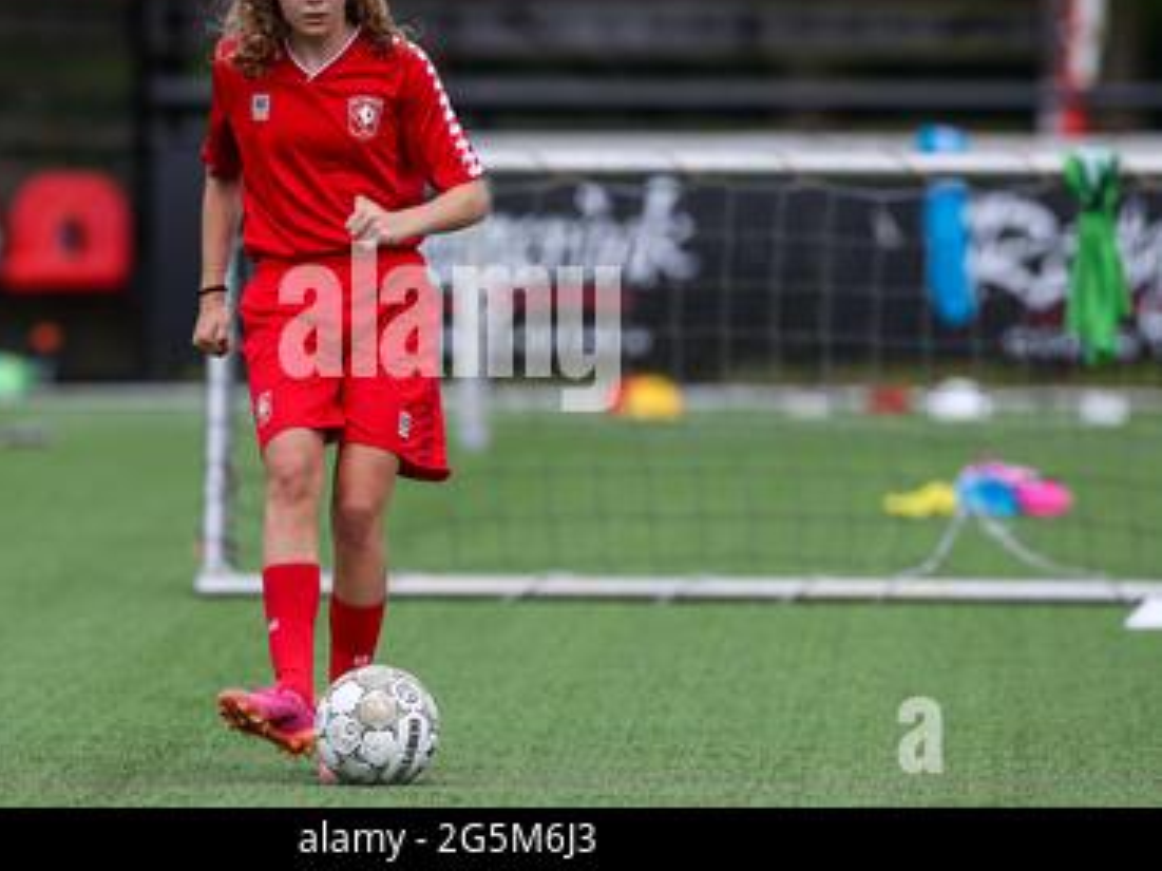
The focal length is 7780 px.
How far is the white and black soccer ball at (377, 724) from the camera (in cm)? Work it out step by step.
Edge pixels: (315, 724), (440, 724)
Physical size: about 25.1 cm
Size in the image = 440 - 315 = 125 px
Depth = focal length * physical size / size in the image = 7780 * 25.1 / 125 = 1562.2 cm
